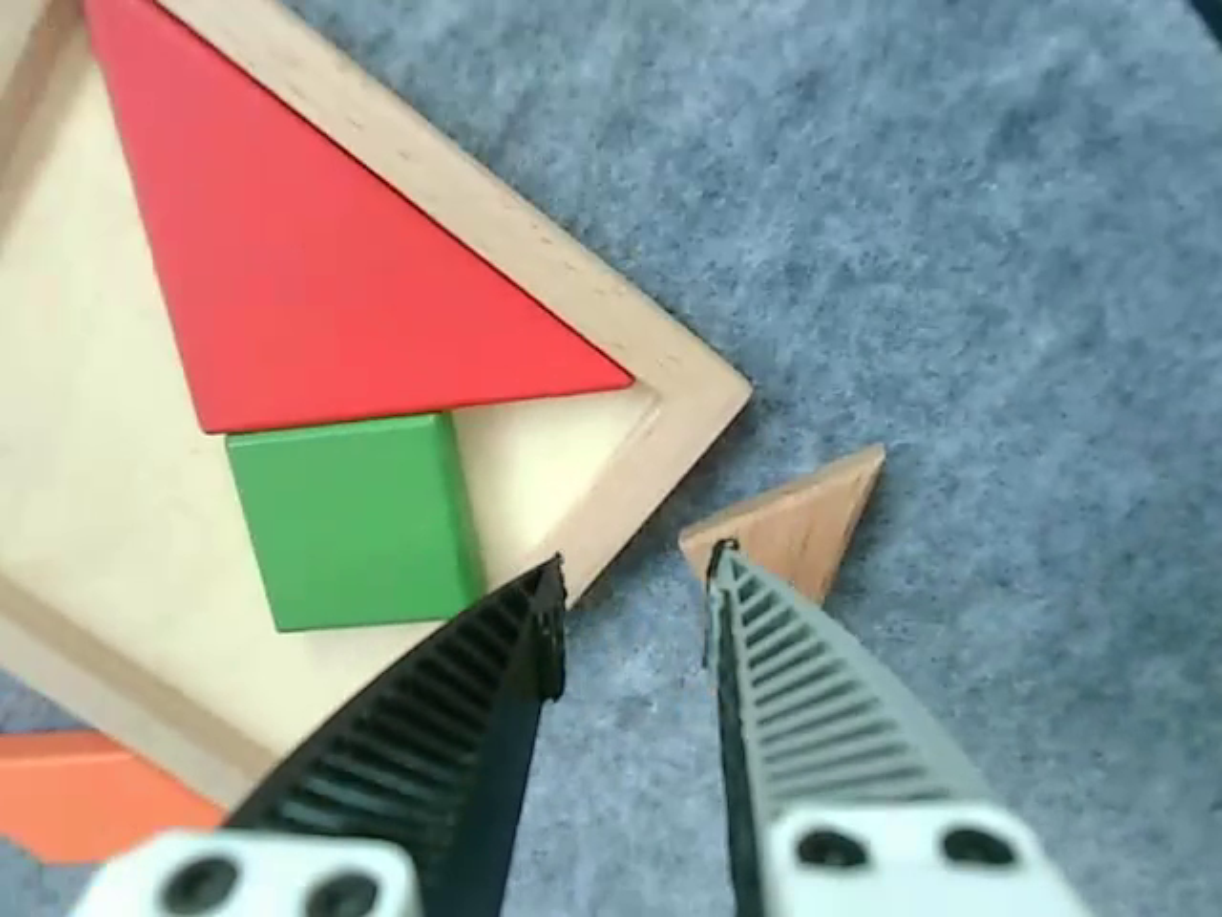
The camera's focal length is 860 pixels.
Q: In this photo, with respect to the large red triangle at [327, 251], does the square wooden tray at [659, 409] appear left or right?
A: right
Q: right or left: where does the bare-wood triangle at [793, 526] have to go to get to the green square?
A: left
Q: Would a finger opening of 1 cm be wide enough for the green square?
A: nope
Q: The large red triangle at [327, 251] is the goal: which vertical direction on screen gets the square wooden tray at [659, 409] there?
A: up
Q: Image-space vertical direction needed to move the large red triangle at [327, 251] onto the bare-wood triangle at [793, 526]: up or down?
A: down
Q: In the image, is the green square up or down from the large red triangle at [327, 251]?
A: down
